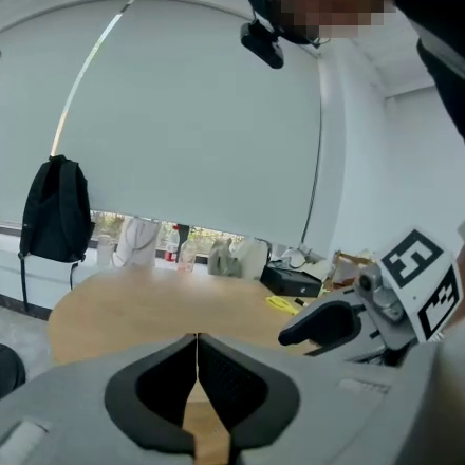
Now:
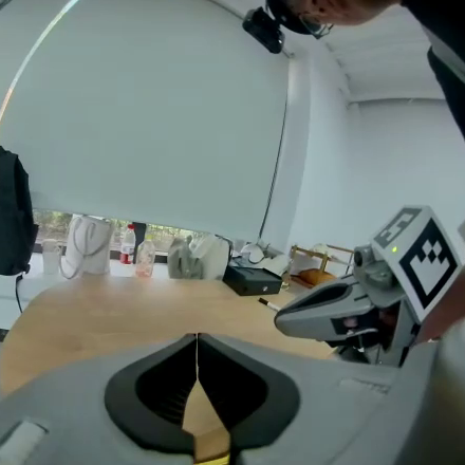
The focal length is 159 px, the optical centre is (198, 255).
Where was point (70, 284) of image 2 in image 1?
[117, 272]
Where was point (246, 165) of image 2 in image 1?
[285, 169]
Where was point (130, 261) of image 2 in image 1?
[173, 259]
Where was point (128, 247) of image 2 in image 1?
[172, 246]
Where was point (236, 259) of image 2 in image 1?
[275, 263]
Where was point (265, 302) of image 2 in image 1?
[301, 303]
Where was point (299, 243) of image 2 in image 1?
[343, 248]
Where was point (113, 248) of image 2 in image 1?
[159, 248]
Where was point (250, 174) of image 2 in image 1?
[290, 178]
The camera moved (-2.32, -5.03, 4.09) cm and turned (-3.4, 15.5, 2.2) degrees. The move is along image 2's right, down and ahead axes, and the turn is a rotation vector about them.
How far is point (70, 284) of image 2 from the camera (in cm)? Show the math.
Same point in image 1: (117, 272)
Lens distortion: too large to triangulate
Depth by eye: about 40.7 cm
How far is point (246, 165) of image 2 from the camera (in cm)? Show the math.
Same point in image 1: (285, 169)
Lens distortion: too large to triangulate
Depth by eye: about 101.2 cm
